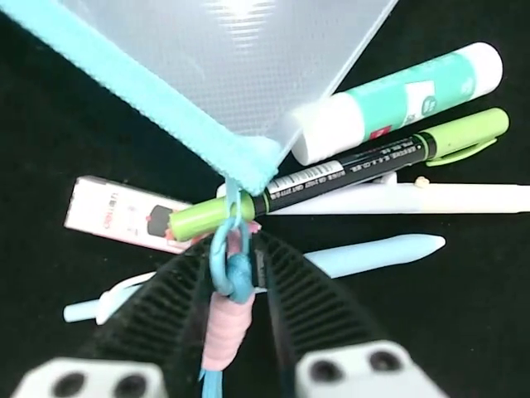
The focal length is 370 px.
To slide the light blue pen at (354, 259) away from the centre of the photo, which side of it should you push on, left or right?
[A] left
[B] right
[A]
If a curtain were drawn across the photo starting from the right edge, would the light blue pen at (354, 259) be hidden before the centre is?
[A] yes
[B] no
[A]
